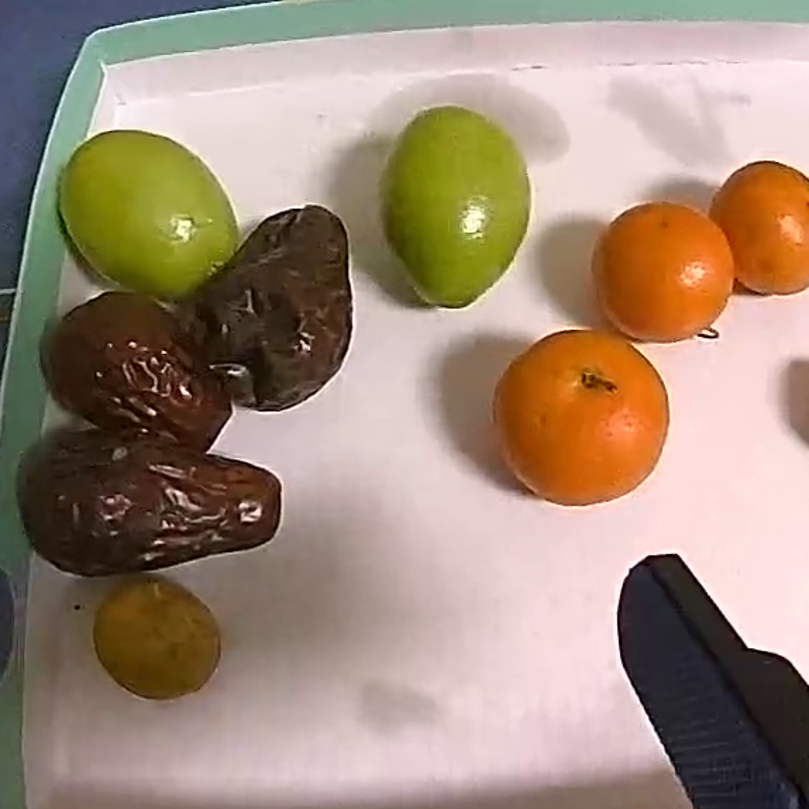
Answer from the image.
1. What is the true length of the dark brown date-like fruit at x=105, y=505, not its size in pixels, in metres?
0.056m
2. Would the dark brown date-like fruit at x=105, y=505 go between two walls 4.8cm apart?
Yes
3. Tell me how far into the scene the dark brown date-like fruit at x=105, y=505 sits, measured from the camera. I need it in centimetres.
17.1cm
